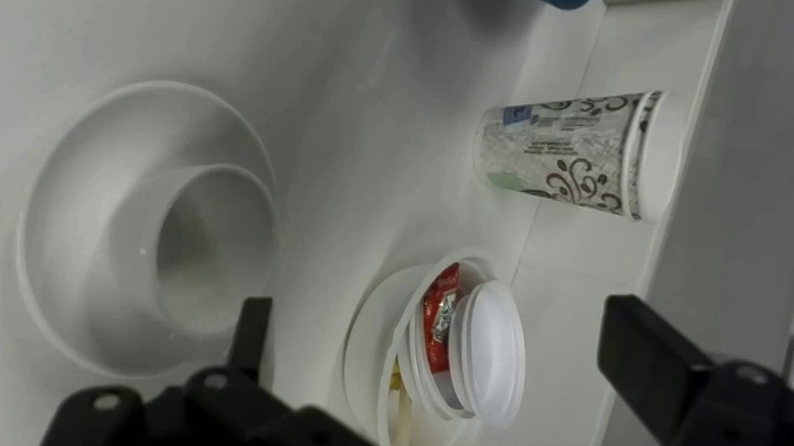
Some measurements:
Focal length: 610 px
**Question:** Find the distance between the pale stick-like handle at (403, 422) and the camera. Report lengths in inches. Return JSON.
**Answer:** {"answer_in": 14.3}

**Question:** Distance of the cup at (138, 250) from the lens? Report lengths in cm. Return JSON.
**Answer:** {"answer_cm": 23.1}

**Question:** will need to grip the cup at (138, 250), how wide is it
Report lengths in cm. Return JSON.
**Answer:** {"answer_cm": 7.9}

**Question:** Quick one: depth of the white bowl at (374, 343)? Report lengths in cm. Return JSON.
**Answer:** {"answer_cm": 36.6}

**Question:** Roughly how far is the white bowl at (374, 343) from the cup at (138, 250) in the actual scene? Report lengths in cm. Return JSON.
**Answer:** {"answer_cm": 17.8}

